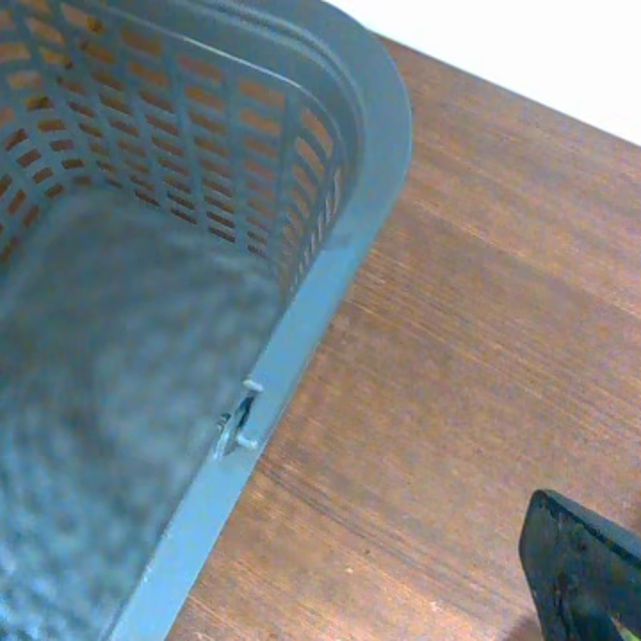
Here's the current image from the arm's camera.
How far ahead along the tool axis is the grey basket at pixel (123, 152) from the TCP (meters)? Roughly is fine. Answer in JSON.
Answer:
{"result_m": 0.37}
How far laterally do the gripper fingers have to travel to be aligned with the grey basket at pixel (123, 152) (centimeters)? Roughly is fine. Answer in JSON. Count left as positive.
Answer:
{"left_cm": 9}
